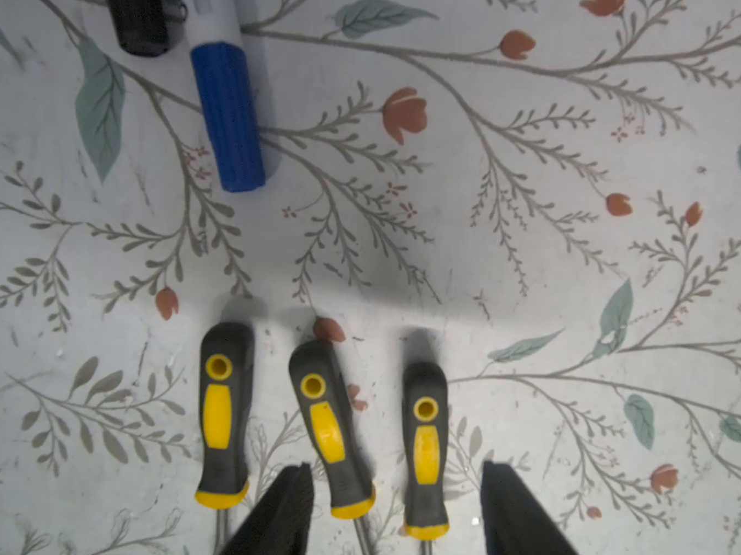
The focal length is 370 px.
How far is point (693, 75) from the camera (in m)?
0.122
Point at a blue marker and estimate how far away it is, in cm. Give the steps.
Pixel: (211, 25)
Edges: (195, 72), (246, 62)
Size in pixels = √((246 − 195)² + (72 − 62)²) = 52 px
Real size ≈ 1.4 cm
Distance from the camera = focal length × real size / size in pixels = 370 × 1.4 / 52 = 10.0 cm
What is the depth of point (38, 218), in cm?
12.1
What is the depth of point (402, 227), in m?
0.126
